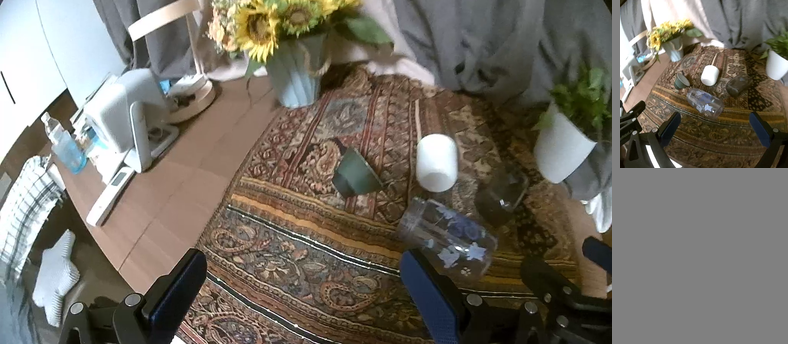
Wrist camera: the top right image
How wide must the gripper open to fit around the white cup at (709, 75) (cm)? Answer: 6.7
